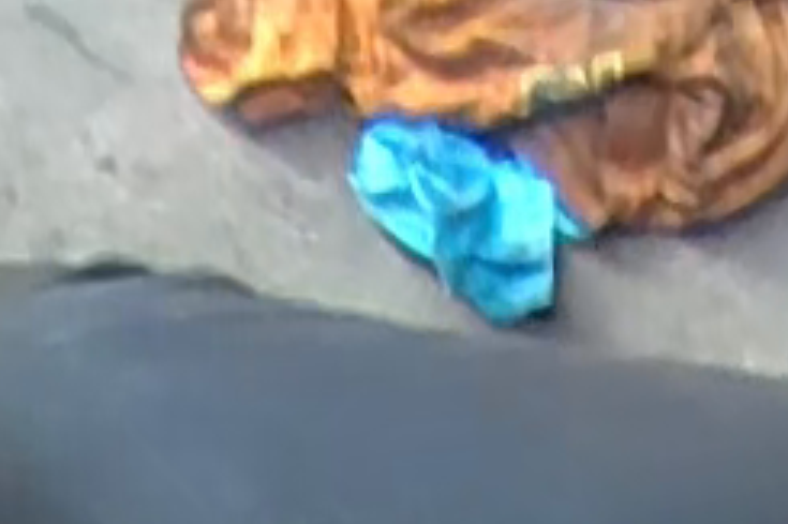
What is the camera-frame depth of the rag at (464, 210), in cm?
86.7
